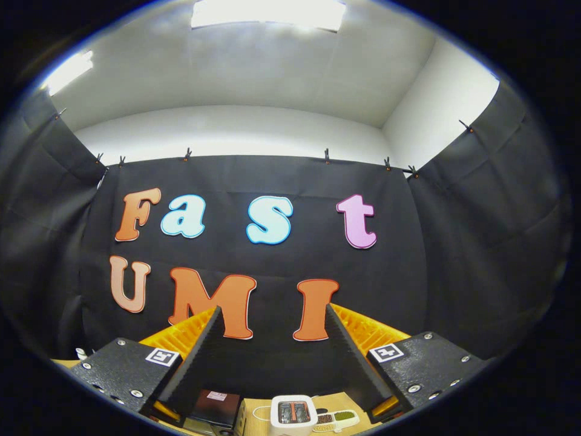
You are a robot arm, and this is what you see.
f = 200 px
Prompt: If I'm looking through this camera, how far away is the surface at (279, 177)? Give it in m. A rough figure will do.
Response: 0.94 m.

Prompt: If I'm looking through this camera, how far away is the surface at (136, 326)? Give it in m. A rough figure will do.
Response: 0.52 m.

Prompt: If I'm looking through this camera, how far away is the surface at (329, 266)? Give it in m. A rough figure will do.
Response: 0.73 m.

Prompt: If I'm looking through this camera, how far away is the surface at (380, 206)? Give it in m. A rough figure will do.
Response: 0.90 m.

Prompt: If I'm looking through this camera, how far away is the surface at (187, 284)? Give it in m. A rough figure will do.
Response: 0.64 m.

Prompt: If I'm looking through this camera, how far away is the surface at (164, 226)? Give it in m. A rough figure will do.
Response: 0.78 m.

